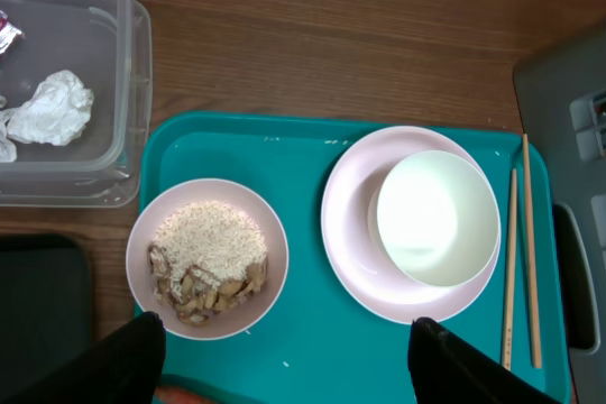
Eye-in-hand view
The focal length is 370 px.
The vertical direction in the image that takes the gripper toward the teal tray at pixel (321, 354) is down.
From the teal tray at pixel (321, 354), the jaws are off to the left as seen in the photo.
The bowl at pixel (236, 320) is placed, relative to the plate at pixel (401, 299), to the left in this shot.
